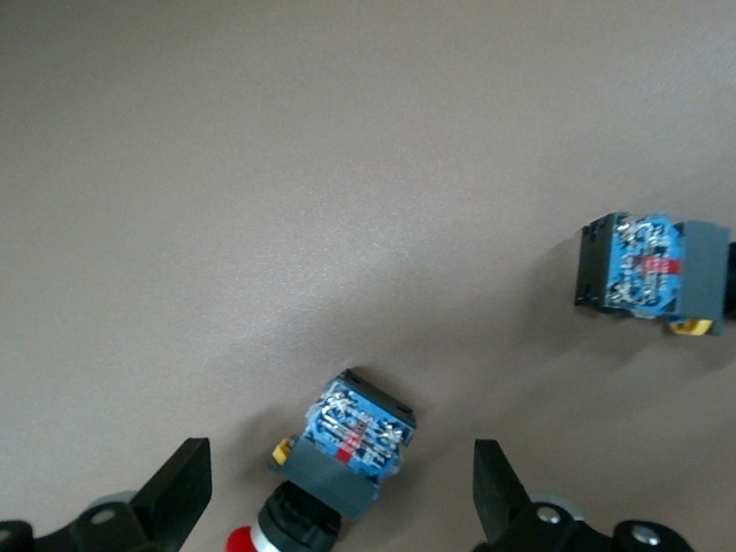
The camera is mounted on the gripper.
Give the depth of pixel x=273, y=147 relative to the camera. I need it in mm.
188 mm

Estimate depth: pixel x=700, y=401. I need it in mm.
175 mm

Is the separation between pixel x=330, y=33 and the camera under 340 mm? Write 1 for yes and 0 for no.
1

